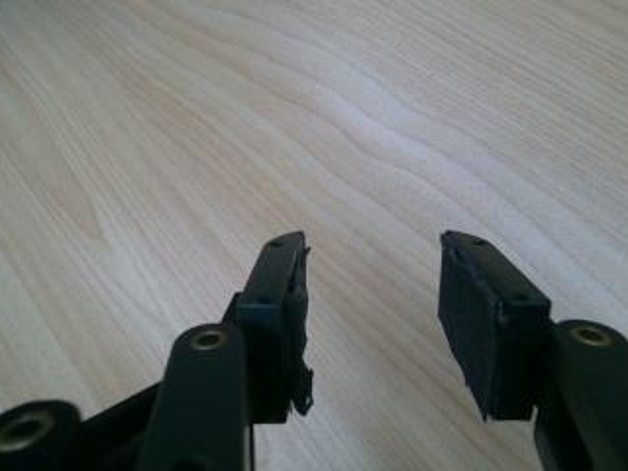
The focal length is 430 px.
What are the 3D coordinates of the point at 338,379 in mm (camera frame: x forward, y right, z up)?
(150, 9, -51)

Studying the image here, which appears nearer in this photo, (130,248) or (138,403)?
(138,403)

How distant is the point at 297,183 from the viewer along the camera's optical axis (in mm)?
179

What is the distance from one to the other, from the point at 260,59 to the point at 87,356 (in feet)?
0.49

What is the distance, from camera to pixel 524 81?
17.2cm

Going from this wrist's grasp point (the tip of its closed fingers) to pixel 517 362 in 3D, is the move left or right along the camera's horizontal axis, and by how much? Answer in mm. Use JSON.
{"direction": "right", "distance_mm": 20}

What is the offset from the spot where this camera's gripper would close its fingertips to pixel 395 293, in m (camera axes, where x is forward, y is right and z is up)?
(0.044, 0.015, -0.013)

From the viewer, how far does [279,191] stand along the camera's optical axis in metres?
0.18

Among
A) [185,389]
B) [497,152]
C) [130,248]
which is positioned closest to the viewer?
[185,389]

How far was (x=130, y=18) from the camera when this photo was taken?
23.2cm

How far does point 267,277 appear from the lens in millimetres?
84

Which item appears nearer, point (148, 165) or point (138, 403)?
point (138, 403)

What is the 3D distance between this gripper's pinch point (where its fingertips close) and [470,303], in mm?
33

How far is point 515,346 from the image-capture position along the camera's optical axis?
0.231ft

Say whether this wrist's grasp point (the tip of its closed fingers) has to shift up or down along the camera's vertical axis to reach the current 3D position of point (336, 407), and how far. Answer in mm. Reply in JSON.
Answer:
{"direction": "down", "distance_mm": 51}

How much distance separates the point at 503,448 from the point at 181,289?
5.12 inches

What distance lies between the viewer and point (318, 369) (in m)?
0.15

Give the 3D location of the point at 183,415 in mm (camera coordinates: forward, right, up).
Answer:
(57, -17, -24)

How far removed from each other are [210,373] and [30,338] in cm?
15.8

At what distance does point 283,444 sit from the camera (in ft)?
0.48

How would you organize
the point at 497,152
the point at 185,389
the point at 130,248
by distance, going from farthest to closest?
the point at 130,248
the point at 497,152
the point at 185,389

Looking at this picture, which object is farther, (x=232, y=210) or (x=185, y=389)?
(x=232, y=210)

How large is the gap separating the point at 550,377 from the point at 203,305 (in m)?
0.13

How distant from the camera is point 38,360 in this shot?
17.8cm

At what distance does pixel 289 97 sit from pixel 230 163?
0.04 m

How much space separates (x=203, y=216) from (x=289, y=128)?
54mm

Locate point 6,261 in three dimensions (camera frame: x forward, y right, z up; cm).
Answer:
(19.8, -13.8, -1.2)
